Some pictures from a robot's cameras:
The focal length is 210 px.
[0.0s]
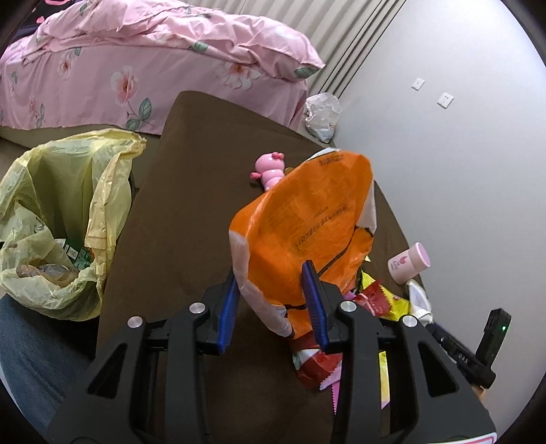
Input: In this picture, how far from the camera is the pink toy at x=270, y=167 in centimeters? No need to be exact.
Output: 25
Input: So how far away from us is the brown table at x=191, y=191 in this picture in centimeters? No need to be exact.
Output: 20
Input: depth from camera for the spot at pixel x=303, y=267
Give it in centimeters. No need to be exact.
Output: 11
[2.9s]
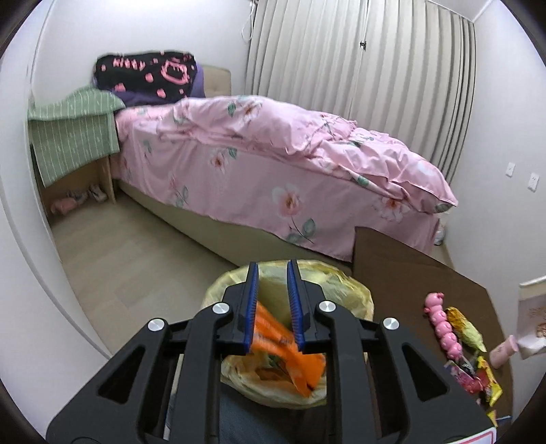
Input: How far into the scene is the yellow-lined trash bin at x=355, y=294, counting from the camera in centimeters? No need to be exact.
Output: 28
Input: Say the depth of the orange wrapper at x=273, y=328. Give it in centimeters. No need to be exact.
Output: 20
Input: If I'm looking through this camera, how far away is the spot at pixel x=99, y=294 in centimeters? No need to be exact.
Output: 66
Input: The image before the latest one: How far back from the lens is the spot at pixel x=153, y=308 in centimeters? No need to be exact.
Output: 12
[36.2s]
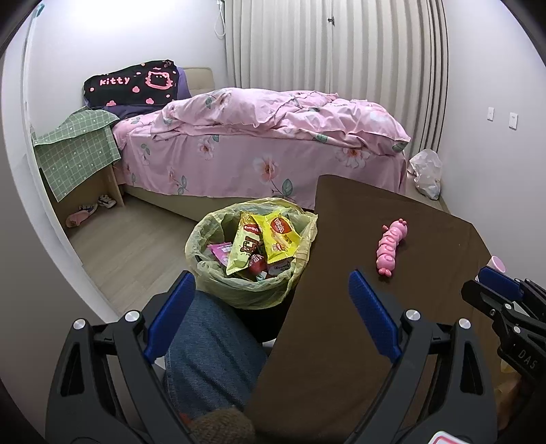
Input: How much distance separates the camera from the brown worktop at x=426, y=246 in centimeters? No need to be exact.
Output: 35
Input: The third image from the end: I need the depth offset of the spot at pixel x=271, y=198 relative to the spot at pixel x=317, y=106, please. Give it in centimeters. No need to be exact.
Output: -153
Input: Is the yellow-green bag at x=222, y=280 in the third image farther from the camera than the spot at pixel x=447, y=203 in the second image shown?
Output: No.
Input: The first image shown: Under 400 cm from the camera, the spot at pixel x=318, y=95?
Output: Yes.
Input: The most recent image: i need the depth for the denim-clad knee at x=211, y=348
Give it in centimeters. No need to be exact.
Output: 22
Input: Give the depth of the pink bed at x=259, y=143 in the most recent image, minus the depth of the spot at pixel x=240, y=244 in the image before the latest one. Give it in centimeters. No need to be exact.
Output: -12
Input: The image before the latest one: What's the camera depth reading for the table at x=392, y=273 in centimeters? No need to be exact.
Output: 34
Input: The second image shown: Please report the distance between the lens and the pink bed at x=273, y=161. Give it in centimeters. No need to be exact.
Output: 64
